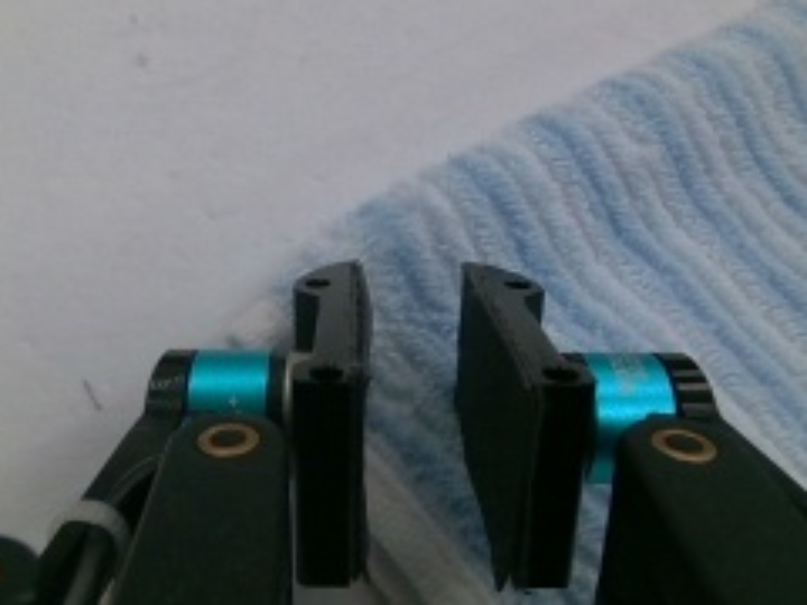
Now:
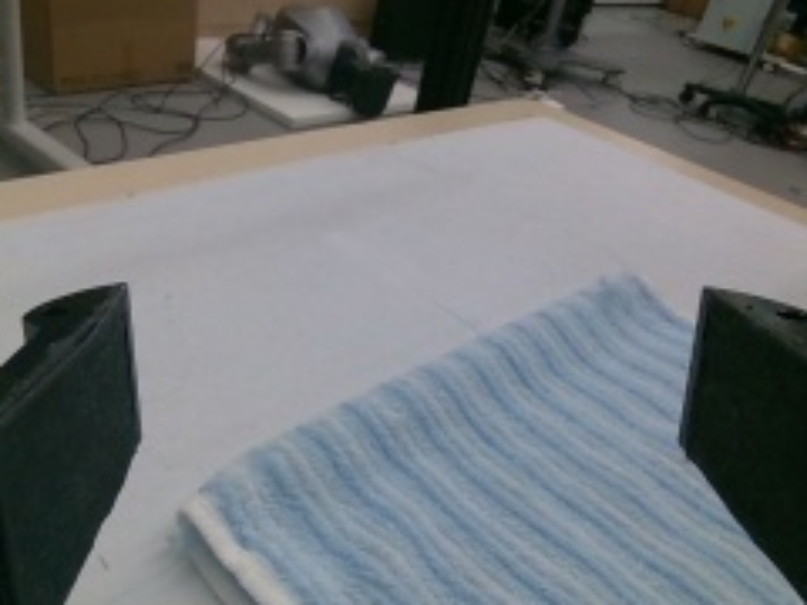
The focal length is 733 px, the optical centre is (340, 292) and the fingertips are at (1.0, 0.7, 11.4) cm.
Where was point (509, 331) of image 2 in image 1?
out of view
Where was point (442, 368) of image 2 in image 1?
[721, 56]
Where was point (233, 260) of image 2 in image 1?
out of view
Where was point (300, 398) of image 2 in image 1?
[456, 93]
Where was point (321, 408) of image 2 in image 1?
[498, 121]
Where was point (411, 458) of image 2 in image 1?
[659, 234]
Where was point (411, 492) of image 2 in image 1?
[661, 300]
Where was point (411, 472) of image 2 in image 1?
[660, 261]
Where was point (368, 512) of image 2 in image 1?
[583, 339]
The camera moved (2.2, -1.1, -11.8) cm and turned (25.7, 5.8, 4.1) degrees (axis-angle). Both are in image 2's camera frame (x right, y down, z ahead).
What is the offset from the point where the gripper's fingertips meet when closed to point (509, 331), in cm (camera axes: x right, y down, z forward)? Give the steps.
In image 1: out of view, so can't triangulate
Depth by eye ≈ 31.3 cm
Right of the camera = (x - centre x) · depth / focal length = (509 - 340) · 31.3 / 733 = 7.2 cm
Down from the camera = (y - centre y) · depth / focal length = (331 - 292) · 31.3 / 733 = 1.7 cm
From the fingertips = (right, down, depth) - fingertips = (7.2, 1.7, 31.3) - (1.0, 0.7, 11.4) = (6.2, 1.0, 19.9) cm
Would closing now pinch that exact spot? no
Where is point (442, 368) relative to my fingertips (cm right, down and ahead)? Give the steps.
In image 1: (721, 56)
Lens distortion: small
With the camera's turn undone = (721, 56) rotated by (-25.7, -5.8, -4.1) degrees = (611, 374)
Disparity in x = 611 - 442 = 169 px
Pixels from centre = 611 - 340 = 271 px
Depth = (focal length · move right - pixels from centre · move ahead) / disparity = (733 · 2.2 - 271 · (-11.8)) / 169 = (1612.6 - (-3197.8)) / 169 = 4810.4 / 169 = 28.5 cm
Right of the camera = (x - centre x) · depth / focal length = (442 - 340) · 28.5 / 733 = 4.0 cm
Down from the camera = (y - centre y) · depth / focal length = (368 - 292) · 28.5 / 733 = 3.0 cm
From the fingertips = (right, down, depth) - fingertips = (4.0, 3.0, 28.5) - (1.0, 0.7, 11.4) = (3.0, 2.3, 17.1) cm
Would closing now pinch that exact spot? no
